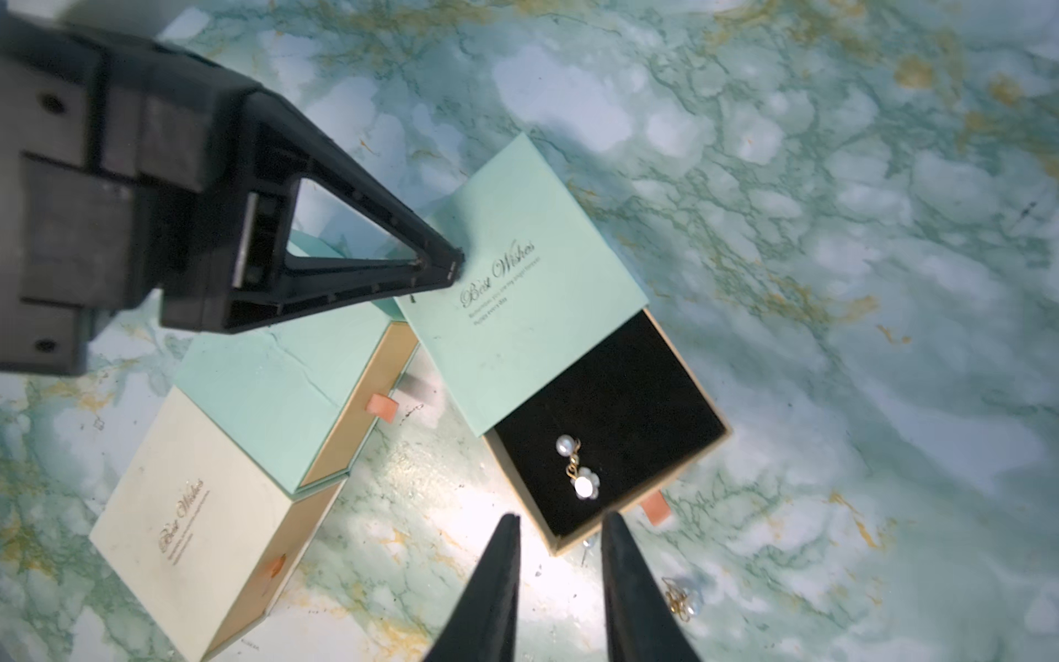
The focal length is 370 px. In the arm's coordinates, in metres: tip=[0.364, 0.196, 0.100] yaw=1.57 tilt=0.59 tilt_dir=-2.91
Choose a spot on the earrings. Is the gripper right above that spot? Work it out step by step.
Earrings: at (578, 469)
Spot straight below the gripper: (574, 469)
Offset right in the image ≈ 0.002 m
Offset up in the image ≈ 0.000 m
Image right, in the arm's axes = (cos(yaw), sin(yaw)) = (cos(1.57), sin(1.57)) = (0.001, 1.000)
Image up, in the arm's axes = (-sin(yaw), cos(yaw)) = (-1.000, 0.001)
Move = offset right × image right + offset up × image up = 0.002 × (0.001, 1.000) + 0.000 × (-1.000, 0.001) = (0.000, 0.002) m
Target = tip + move = (0.364, 0.196) + (0.000, 0.002) = (0.364, 0.198) m
Length of the move = √(0.000² + 0.002²) = 0.002 m
Lined up (within 0.02 m)? 0.002 < 0.02, so yes
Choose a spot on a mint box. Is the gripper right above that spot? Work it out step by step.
Mint box: at (276, 396)
Spot straight below the gripper: (574, 469)
Offset right in the image ≈ -0.144 m
Offset up in the image ≈ 0.027 m
Image right, in the arm's axes = (cos(yaw), sin(yaw)) = (cos(1.57), sin(1.57)) = (0.001, 1.000)
Image up, in the arm's axes = (-sin(yaw), cos(yaw)) = (-1.000, 0.001)
Move = offset right × image right + offset up × image up = -0.144 × (0.001, 1.000) + 0.027 × (-1.000, 0.001) = (-0.027, -0.144) m
Target = tip + move = (0.364, 0.196) + (-0.027, -0.144) = (0.337, 0.052) m
Length of the move = √((-0.027)² + (-0.144)²) = 0.147 m
Lined up (within 0.02 m)? 0.147 ≥ 0.02, so no
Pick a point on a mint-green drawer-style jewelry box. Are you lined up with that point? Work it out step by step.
Mint-green drawer-style jewelry box: at (527, 276)
Spot straight below the gripper: (574, 469)
Offset right in the image ≈ -0.019 m
Offset up in the image ≈ 0.077 m
Image right, in the arm's axes = (cos(yaw), sin(yaw)) = (cos(1.57), sin(1.57)) = (0.001, 1.000)
Image up, in the arm's axes = (-sin(yaw), cos(yaw)) = (-1.000, 0.001)
Move = offset right × image right + offset up × image up = -0.019 × (0.001, 1.000) + 0.077 × (-1.000, 0.001) = (-0.077, -0.019) m
Target = tip + move = (0.364, 0.196) + (-0.077, -0.019) = (0.287, 0.177) m
Length of the move = √((-0.077)² + (-0.019)²) = 0.079 m
Lined up (within 0.02 m)? 0.079 ≥ 0.02, so no
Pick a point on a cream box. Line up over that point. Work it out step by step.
Cream box: at (190, 517)
Spot straight below the gripper: (574, 469)
Offset right in the image ≈ -0.191 m
Offset up in the image ≈ -0.029 m
Image right, in the arm's axes = (cos(yaw), sin(yaw)) = (cos(1.57), sin(1.57)) = (0.001, 1.000)
Image up, in the arm's axes = (-sin(yaw), cos(yaw)) = (-1.000, 0.001)
Move = offset right × image right + offset up × image up = -0.191 × (0.001, 1.000) + (-0.029) × (-1.000, 0.001) = (0.029, -0.191) m
Target = tip + move = (0.364, 0.196) + (0.029, -0.191) = (0.393, 0.005) m
Length of the move = √(0.029² + (-0.191)²) = 0.193 m
Lined up to begin with (within 0.02 m)? 0.193 ≥ 0.02, so no
